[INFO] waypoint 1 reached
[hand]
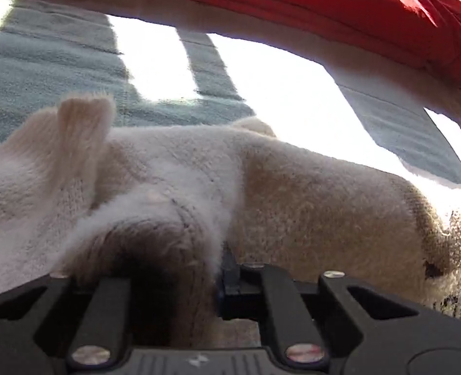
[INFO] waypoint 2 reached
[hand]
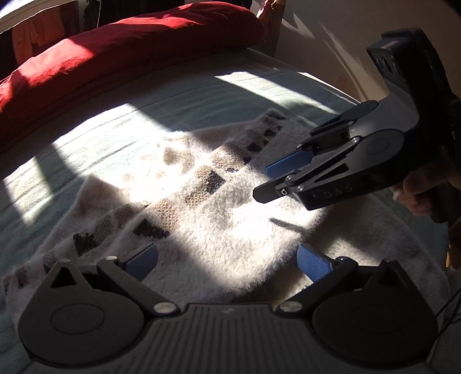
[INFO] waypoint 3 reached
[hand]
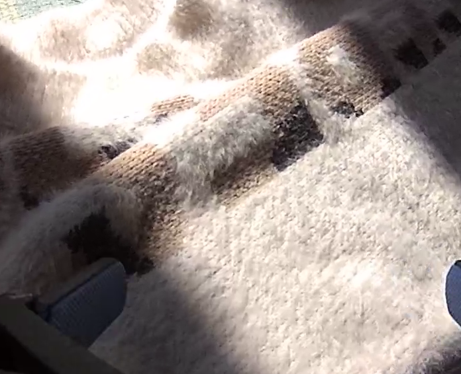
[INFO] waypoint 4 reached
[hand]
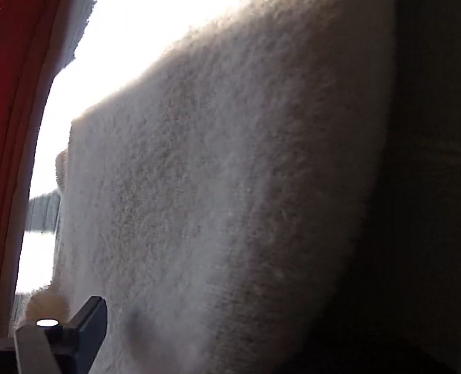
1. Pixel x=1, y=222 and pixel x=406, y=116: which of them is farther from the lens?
pixel x=1, y=222
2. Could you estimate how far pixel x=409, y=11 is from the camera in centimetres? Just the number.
11.5
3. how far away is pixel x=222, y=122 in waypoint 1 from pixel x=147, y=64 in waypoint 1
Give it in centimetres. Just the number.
11.1
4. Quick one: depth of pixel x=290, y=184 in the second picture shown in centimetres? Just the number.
17.4
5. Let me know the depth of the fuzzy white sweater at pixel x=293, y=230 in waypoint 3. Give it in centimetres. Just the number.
18.7
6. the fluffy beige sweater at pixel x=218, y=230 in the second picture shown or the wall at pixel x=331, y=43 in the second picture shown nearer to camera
fluffy beige sweater
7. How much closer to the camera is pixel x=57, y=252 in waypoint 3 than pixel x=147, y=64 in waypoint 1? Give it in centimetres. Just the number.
21.5
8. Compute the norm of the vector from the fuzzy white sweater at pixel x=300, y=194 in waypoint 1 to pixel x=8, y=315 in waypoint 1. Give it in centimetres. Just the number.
12.0
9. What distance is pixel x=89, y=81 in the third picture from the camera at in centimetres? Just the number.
21.4
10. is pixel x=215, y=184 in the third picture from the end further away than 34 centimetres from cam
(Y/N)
N
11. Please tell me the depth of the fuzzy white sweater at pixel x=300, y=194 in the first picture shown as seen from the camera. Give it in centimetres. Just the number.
15.4
